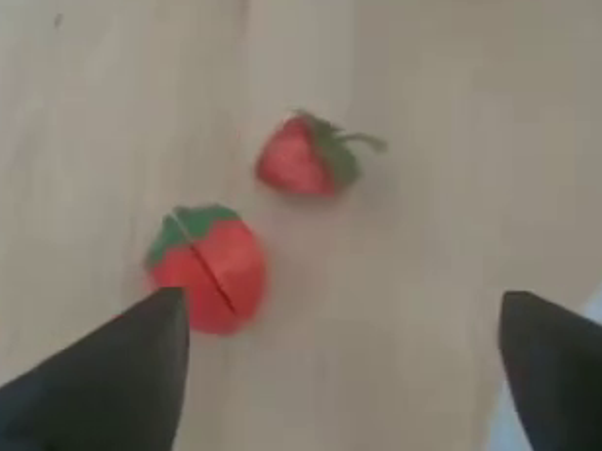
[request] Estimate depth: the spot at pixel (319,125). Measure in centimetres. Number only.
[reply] 25.0
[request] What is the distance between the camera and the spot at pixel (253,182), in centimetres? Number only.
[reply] 27.7
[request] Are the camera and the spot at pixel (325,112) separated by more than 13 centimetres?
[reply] yes
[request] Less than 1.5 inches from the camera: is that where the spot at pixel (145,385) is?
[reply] no
